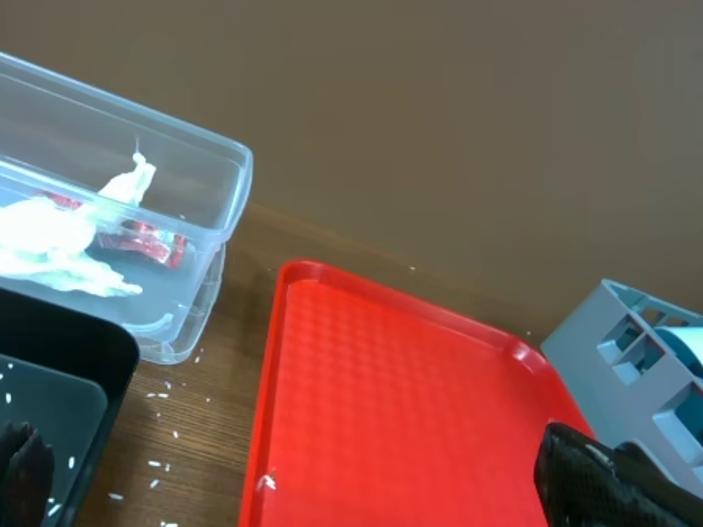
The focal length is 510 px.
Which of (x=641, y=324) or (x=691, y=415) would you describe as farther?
(x=641, y=324)

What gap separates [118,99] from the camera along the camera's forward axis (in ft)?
1.32

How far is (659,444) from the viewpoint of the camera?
43.5cm

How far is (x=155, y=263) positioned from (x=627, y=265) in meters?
0.60

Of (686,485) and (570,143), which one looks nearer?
(686,485)

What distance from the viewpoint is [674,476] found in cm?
41.8

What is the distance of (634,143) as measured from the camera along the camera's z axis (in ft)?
2.03

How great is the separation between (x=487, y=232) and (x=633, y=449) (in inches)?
11.50

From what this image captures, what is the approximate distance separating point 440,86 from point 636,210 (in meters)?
0.30

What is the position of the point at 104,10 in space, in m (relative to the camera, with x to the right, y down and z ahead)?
(-0.251, -0.258, 0.491)

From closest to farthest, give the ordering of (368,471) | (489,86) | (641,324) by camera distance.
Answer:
(368,471) → (641,324) → (489,86)

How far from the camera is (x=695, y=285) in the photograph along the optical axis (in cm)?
72.8

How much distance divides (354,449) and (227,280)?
0.609 ft

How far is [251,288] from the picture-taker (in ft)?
1.47

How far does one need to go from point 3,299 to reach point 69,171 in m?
0.21

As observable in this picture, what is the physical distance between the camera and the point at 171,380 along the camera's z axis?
1.044 feet

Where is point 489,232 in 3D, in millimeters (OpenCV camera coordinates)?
(169, -39, 658)

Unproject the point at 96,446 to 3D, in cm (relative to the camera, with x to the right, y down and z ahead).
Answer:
(-13.0, 9.4, 24.5)

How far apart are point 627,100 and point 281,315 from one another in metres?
0.46

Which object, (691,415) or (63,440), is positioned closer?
(63,440)

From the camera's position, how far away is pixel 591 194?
25.46 inches

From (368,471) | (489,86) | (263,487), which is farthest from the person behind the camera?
(489,86)

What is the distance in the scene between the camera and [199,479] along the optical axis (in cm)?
27.0
